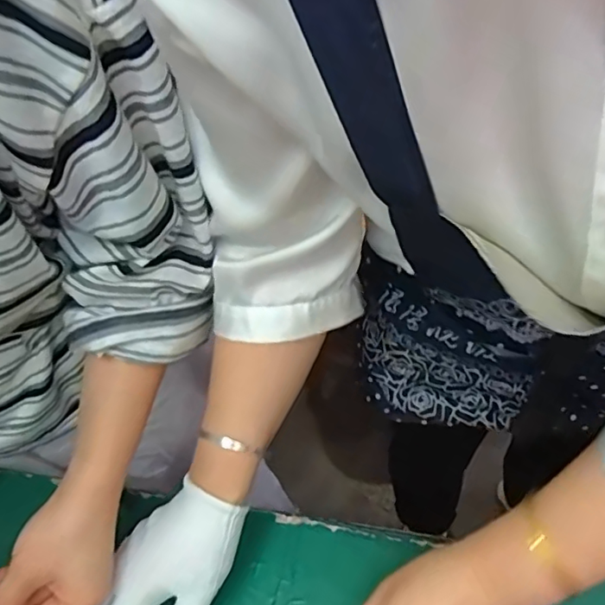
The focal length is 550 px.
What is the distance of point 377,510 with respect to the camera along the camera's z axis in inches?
48.36

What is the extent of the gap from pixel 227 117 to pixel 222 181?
2.33 inches

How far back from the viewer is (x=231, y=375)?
1.322 feet

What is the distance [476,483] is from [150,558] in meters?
0.98

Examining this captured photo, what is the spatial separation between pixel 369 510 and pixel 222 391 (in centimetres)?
94.4

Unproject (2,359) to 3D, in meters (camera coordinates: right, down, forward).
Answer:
(-0.228, 0.046, 0.431)

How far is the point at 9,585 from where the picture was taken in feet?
1.17

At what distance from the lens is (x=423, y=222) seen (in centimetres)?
28.0

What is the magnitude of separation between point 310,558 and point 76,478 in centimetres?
20.5

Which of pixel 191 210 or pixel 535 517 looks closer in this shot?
pixel 535 517

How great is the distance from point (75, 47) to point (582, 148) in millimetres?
229

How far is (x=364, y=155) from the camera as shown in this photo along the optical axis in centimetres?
25.5

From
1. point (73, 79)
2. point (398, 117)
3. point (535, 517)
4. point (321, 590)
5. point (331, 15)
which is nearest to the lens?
point (331, 15)

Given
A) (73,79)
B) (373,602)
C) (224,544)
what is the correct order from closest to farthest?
(73,79) → (373,602) → (224,544)

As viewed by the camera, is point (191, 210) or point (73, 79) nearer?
point (73, 79)

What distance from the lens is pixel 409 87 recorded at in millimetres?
228

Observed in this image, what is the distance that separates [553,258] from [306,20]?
14.4cm

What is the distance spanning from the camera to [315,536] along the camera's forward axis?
18.32 inches

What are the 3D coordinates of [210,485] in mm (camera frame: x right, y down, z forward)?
(-67, 137, 403)

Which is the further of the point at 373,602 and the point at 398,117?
the point at 373,602

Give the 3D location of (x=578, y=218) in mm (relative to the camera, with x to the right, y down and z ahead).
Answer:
(116, -34, 229)

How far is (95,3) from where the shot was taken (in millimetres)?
279

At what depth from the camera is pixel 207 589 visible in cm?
39.0
